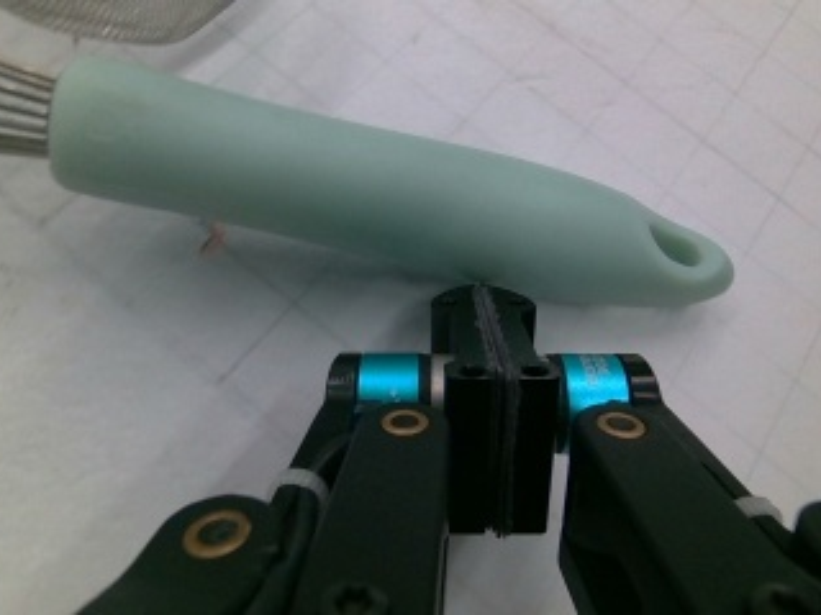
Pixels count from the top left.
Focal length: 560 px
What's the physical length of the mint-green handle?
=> About 0.121 metres
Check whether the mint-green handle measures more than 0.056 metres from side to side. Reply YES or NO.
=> NO
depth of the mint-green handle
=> About 0.094 metres
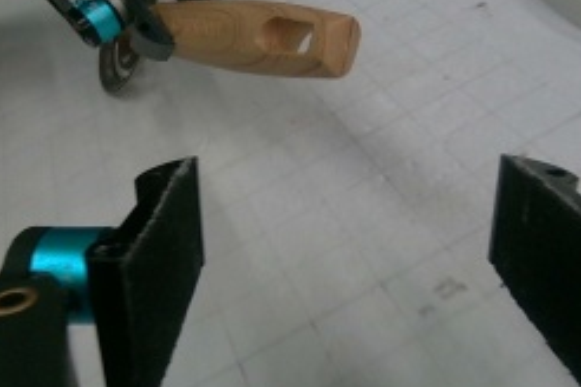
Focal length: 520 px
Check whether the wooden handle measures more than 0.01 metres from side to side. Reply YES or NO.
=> YES
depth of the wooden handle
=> About 0.158 metres
